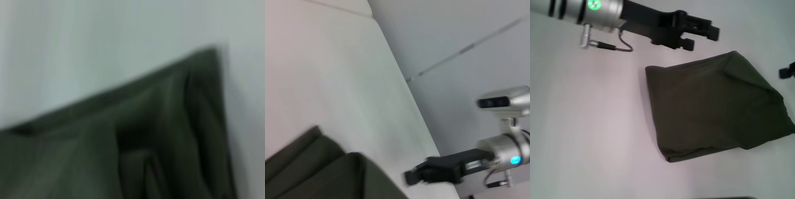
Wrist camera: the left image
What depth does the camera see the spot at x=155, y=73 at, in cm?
32.6 centimeters
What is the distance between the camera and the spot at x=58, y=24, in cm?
41.1 centimeters
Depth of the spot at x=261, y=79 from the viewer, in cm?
27.7 centimeters
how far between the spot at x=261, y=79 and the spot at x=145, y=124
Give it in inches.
3.2 inches
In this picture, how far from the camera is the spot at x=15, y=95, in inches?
17.0 inches
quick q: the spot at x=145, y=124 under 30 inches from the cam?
yes
